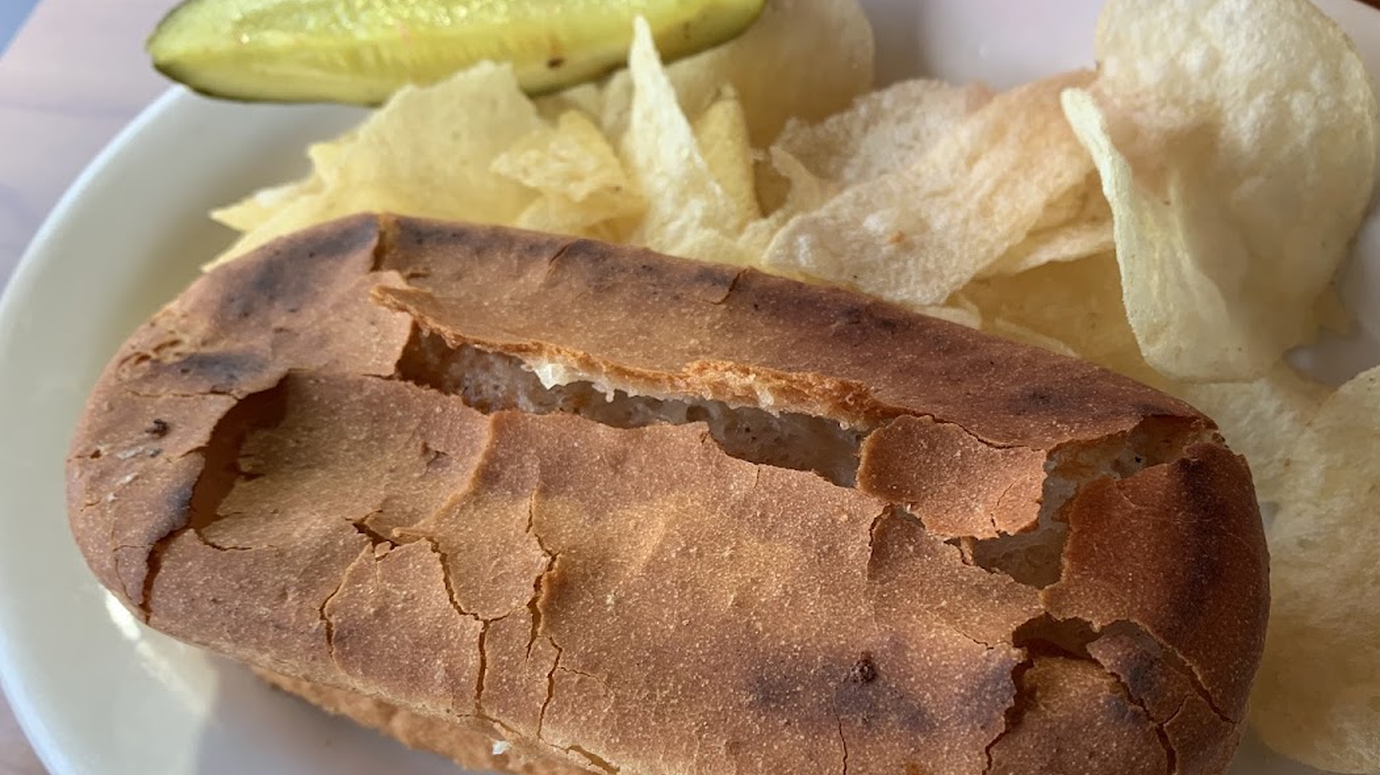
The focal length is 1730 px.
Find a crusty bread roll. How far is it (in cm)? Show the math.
Location: (693, 548)
Edge pixels: (96, 406), (1251, 681)
Apparent span = sqrt((1251 - 96)^2 + (681 - 406)^2) = 1187 px
Actual span ≈ 16.4 cm
Depth = focal length * actual span / apparent span = 1730 * 16.4 / 1187 = 23.9 cm
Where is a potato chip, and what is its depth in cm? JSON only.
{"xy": [1225, 162], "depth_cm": 28.4}
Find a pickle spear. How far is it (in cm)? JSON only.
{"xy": [456, 20], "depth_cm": 32.3}
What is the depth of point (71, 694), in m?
0.278
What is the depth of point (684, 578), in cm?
23.2
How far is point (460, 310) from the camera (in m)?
0.265
